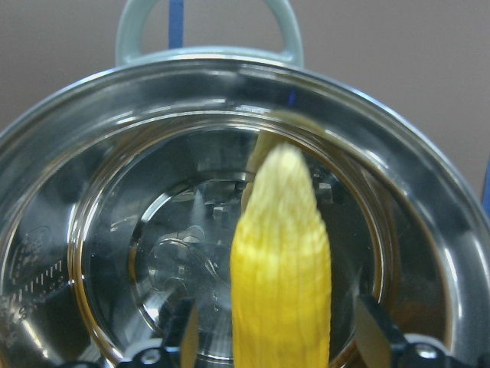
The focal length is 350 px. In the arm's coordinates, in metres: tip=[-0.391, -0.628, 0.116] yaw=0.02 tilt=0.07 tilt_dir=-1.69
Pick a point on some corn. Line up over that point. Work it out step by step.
Corn: pixel (279, 262)
Going straight down, the gripper lands at: (273, 306)
Gap right in the image: about 0.002 m
Gap up in the image: about 0.023 m
Image right, in the arm's axes = (cos(yaw), sin(yaw)) = (cos(0.02), sin(0.02)) = (1.000, 0.020)
Image up, in the arm's axes = (-sin(yaw), cos(yaw)) = (-0.020, 1.000)
Move = gap right * image right + gap up * image up = 0.002 * (1.000, 0.020) + 0.023 * (-0.020, 1.000) = (0.002, 0.023) m
Goal = tip + move = (-0.391, -0.628) + (0.002, 0.023) = (-0.389, -0.605) m
Length of the move = sqrt(0.002^2 + 0.023^2) = 0.023 m
Lined up before moving (within 0.02 m)? 0.023 >= 0.02, so no
